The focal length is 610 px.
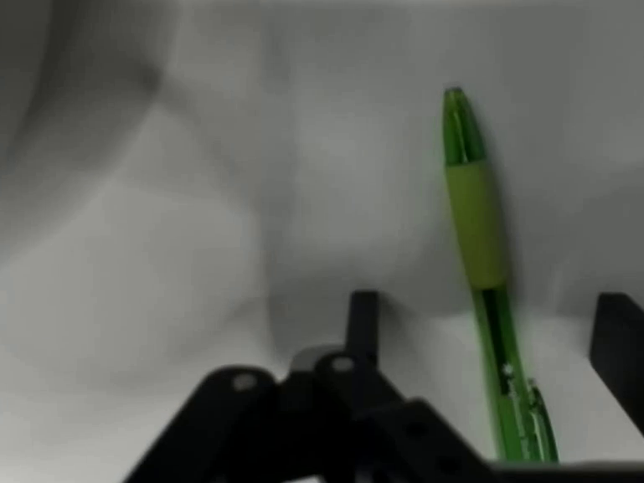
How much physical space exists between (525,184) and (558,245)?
19mm

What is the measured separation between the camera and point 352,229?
165 mm

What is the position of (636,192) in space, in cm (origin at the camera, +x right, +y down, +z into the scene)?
(8.2, -1.3, 15.4)

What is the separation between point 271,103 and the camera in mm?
159

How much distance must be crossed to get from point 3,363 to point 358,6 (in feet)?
0.47

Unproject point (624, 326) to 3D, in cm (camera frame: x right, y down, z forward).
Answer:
(7.2, 2.0, 14.1)

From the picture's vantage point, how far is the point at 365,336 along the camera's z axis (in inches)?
5.42

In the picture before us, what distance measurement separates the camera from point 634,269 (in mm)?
160

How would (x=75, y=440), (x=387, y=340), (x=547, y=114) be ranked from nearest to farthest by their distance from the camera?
(x=547, y=114) → (x=387, y=340) → (x=75, y=440)

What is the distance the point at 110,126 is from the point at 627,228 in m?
0.14

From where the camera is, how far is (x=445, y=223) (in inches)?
6.37

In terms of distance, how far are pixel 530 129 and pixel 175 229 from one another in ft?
0.32

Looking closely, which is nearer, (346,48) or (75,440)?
(346,48)

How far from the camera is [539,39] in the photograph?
0.483ft

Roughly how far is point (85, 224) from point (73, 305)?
2.5 cm

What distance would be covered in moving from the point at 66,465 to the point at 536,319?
0.493ft

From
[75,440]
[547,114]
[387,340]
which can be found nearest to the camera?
[547,114]

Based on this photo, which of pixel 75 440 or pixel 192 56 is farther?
pixel 75 440

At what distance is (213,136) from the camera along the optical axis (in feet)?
0.53

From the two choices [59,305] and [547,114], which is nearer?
[547,114]

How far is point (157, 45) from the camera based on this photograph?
158 millimetres

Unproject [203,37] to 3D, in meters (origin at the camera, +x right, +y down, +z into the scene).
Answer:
(-0.029, -0.050, 0.156)

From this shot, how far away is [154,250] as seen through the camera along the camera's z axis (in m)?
0.17
